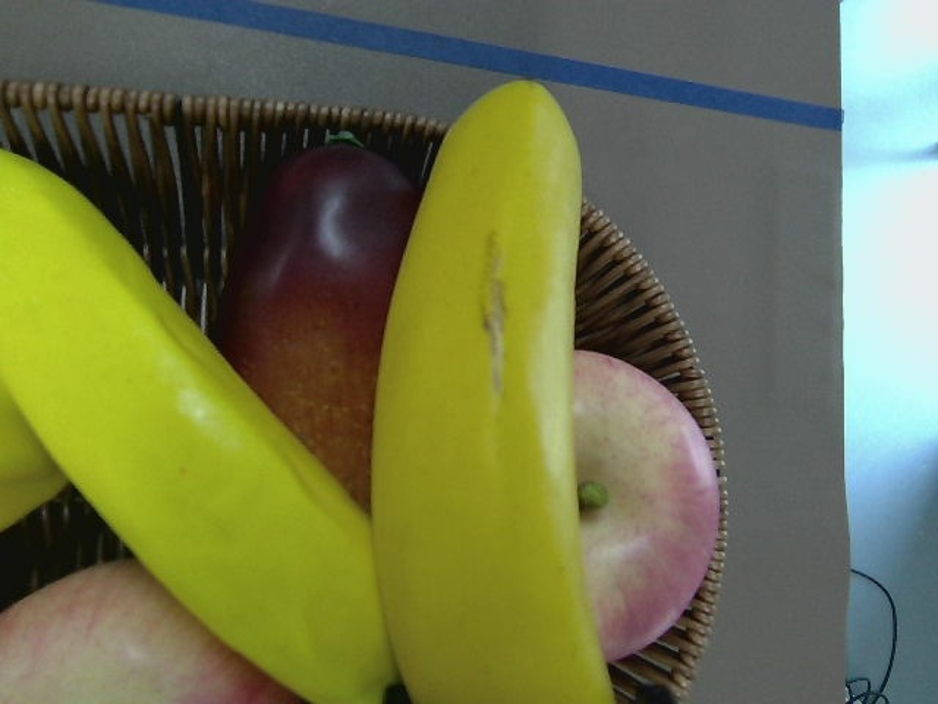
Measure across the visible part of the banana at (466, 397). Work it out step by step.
Actual span ≈ 4.0 cm
Endpoints: (377, 403), (571, 391)
Span in pixels = √((571 − 377)² + (403 − 391)²) = 194 px
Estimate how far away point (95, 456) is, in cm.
13.1
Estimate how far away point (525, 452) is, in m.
0.120
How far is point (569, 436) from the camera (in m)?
0.127
